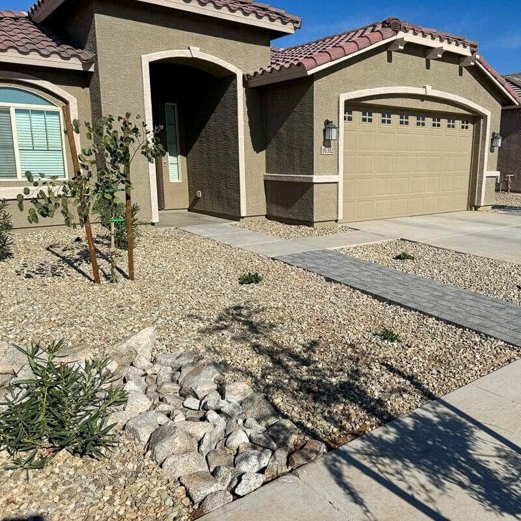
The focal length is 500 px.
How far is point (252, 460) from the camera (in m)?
3.09
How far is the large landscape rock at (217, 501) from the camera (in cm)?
274.6
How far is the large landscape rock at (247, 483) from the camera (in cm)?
287.3
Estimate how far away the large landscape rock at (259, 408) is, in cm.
374.0
